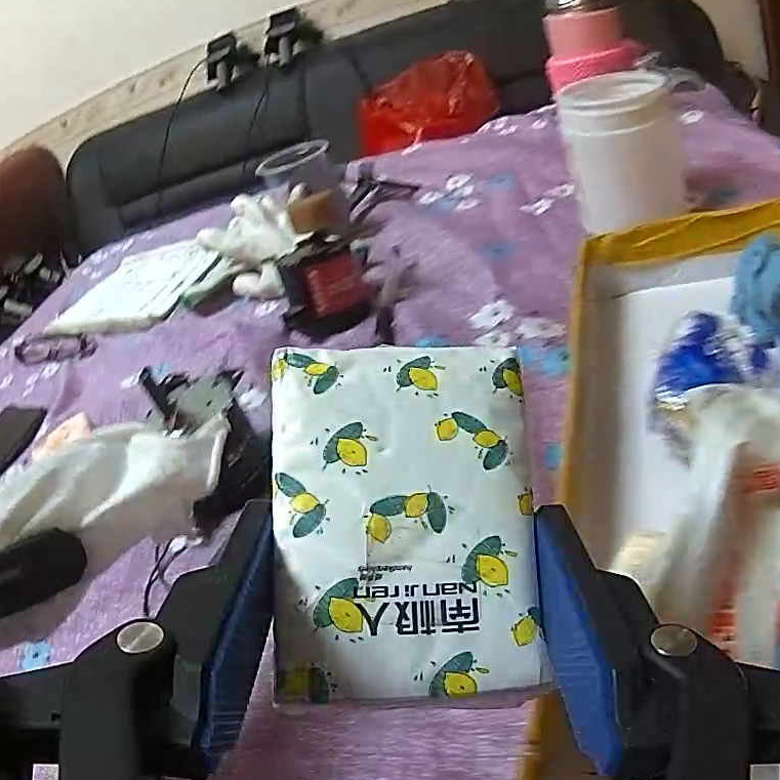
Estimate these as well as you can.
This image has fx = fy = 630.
how wide would u say the lemon-print tissue pack is
Answer: approximately 49 millimetres
Say the depth of the blue cloth at pixel [776, 280].
Answer: approximately 262 millimetres
